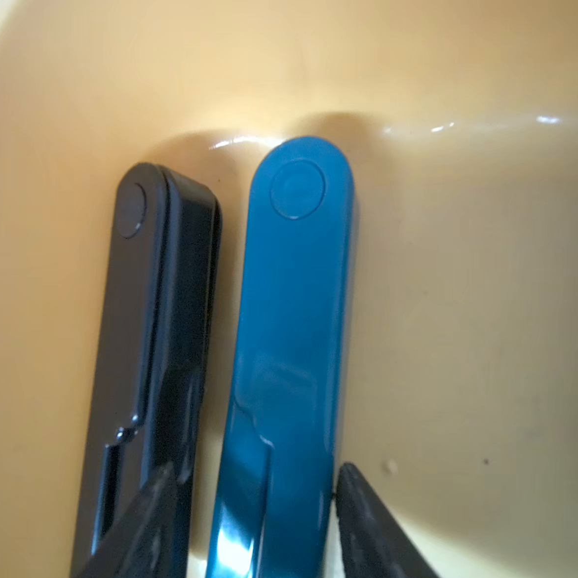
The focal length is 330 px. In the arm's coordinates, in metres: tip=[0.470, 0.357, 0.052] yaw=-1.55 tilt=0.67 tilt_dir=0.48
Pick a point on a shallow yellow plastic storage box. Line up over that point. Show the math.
Shallow yellow plastic storage box: at (512, 120)
Spot straight below the gripper: (259, 483)
Gap right in the picture: about 0.071 m
Gap up in the picture: about 0.097 m
Picture right, in the arm's axes = (cos(yaw), sin(yaw)) = (cos(-1.55), sin(-1.55)) = (0.021, -1.000)
Picture up, in the arm's axes = (-sin(yaw), cos(yaw)) = (1.000, 0.021)
Move = gap right * picture right + gap up * picture up = 0.071 * (0.021, -1.000) + 0.097 * (1.000, 0.021) = (0.098, -0.069) m
Goal = tip + move = (0.470, 0.357) + (0.098, -0.069) = (0.568, 0.288) m
Distance to move = sqrt(0.098^2 + (-0.069)^2) = 0.120 m
Already lined up (within 0.02 m)? 0.120 >= 0.02, so no
